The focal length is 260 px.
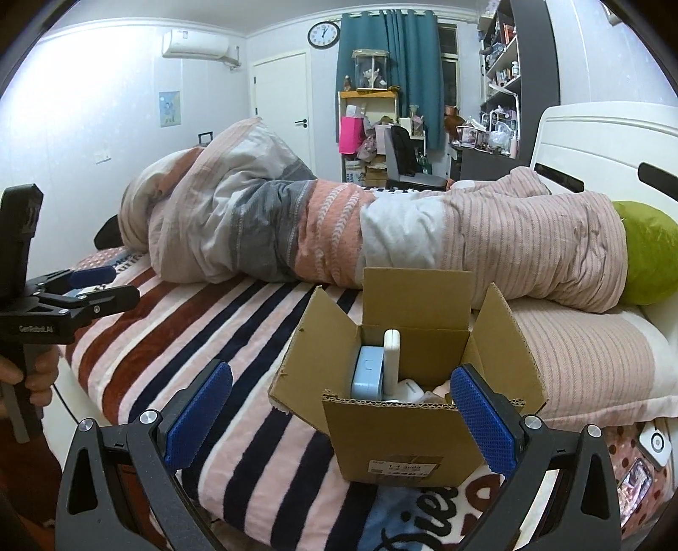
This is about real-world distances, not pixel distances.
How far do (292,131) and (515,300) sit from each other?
3.411m

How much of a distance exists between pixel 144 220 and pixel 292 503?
0.802m

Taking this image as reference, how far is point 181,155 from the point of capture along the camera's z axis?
1.858 feet

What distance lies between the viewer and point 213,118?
2390 millimetres

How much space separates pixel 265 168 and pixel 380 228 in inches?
12.27

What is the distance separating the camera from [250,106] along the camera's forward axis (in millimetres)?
2893

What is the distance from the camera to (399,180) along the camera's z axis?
187.0 centimetres

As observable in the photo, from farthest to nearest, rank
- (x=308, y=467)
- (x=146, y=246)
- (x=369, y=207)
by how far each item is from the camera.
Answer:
1. (x=146, y=246)
2. (x=369, y=207)
3. (x=308, y=467)

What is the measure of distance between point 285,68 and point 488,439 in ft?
12.653

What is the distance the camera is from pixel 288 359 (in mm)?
193

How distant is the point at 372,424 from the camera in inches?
6.04

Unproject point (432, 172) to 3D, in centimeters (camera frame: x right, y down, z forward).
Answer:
(102.0, -126.7, 254.5)

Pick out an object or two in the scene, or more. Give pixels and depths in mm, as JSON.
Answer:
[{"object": "open cardboard box", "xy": [403, 437], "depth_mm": 156}, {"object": "light blue case", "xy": [368, 373], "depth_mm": 276}, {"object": "white slab", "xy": [392, 352], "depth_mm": 276}, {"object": "striped blanket", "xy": [237, 331], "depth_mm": 450}]

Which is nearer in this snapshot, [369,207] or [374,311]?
[374,311]

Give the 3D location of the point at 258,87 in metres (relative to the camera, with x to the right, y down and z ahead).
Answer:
(-1.133, -2.793, 2.726)

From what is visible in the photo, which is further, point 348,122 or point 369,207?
point 348,122

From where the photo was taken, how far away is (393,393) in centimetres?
31.3

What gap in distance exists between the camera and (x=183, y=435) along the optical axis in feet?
0.202
